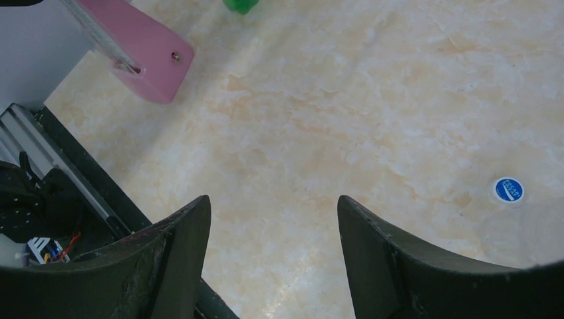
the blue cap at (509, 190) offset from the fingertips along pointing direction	93 mm
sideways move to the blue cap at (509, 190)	right 249 mm
